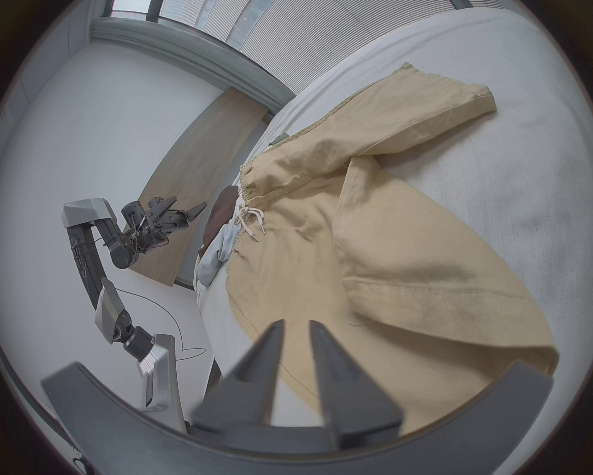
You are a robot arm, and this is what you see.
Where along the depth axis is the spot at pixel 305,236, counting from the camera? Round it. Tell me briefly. 20 centimeters or so.
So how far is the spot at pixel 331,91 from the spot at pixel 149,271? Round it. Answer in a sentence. The distance is about 118 centimeters.
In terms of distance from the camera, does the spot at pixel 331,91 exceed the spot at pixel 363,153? Yes.
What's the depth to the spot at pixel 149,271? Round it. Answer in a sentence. It's roughly 70 centimeters from the lens.
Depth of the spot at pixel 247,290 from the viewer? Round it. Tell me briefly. Roughly 25 centimeters from the viewpoint.
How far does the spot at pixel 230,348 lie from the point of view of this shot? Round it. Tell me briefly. Maybe 23 centimeters.
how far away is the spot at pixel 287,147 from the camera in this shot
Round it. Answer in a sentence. That's 36 centimeters.
